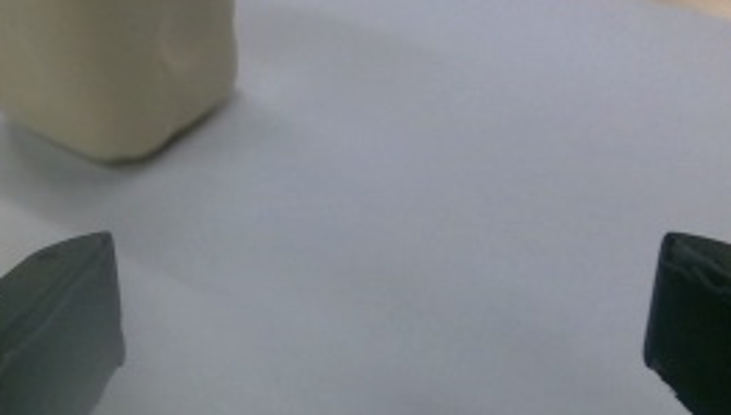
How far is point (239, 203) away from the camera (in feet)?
0.705

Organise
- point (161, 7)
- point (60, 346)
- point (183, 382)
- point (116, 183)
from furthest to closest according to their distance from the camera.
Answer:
point (116, 183) → point (161, 7) → point (183, 382) → point (60, 346)

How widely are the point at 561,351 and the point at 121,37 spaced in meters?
0.164

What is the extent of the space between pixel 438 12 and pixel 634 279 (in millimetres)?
193

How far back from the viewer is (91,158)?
226 mm

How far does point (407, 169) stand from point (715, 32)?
0.724 feet

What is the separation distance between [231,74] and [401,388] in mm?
144

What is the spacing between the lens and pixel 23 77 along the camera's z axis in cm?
20.1

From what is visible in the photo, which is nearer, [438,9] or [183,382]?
[183,382]

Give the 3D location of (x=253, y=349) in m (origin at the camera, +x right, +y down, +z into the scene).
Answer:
(-0.032, 0.040, 0.172)

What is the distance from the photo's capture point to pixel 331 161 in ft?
0.776

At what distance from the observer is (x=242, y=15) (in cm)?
31.9

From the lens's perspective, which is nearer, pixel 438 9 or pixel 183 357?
pixel 183 357

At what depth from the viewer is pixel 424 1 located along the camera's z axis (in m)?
0.347

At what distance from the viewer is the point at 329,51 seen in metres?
0.298

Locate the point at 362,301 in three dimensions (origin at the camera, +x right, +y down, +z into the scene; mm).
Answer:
(-1, 29, 187)

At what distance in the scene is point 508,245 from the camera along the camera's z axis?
8.28 inches

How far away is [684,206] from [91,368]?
0.220 meters

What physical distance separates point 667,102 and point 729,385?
236 millimetres

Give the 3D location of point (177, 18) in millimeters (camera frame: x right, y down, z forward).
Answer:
(-64, -64, 204)

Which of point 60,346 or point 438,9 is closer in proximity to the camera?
point 60,346

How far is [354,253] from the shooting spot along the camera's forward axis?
20.2cm

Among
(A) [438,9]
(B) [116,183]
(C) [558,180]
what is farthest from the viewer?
(A) [438,9]
